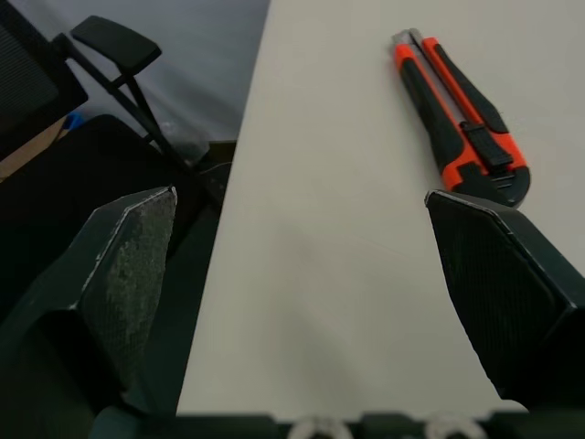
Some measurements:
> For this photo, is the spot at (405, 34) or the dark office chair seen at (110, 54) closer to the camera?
Should be the spot at (405, 34).
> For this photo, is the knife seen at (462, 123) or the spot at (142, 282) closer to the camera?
Should be the spot at (142, 282).
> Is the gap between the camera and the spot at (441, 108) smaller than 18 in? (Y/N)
Y
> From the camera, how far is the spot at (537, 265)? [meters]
It's 0.060 m away.
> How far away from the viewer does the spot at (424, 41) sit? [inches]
Approximately 10.2 in.
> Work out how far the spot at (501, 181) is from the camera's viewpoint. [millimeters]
I'd estimate 182 mm.
